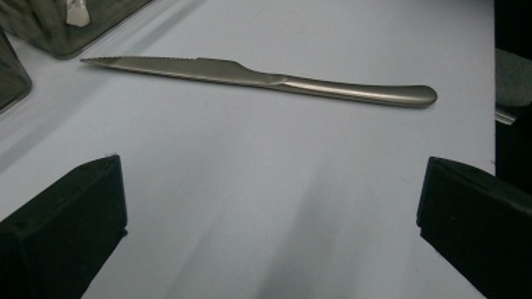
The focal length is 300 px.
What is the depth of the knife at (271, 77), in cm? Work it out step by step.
Real size ~ 21.6 cm
Endpoints: (108, 57), (435, 99)
Apparent size = sqrt((435 - 108)**2 + (99 - 57)**2) = 330 px
Depth = focal length * real size / apparent size = 300 * 21.6 / 330 = 19.6 cm
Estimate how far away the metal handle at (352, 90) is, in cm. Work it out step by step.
Real size ~ 11.2 cm
Endpoints: (271, 85), (436, 97)
Apparent size = sqrt((436 - 271)**2 + (97 - 85)**2) = 165 px
Depth = focal length * real size / apparent size = 300 * 11.2 / 165 = 20.4 cm
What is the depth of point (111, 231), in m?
0.082
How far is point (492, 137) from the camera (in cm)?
19.2
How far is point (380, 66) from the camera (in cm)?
22.2
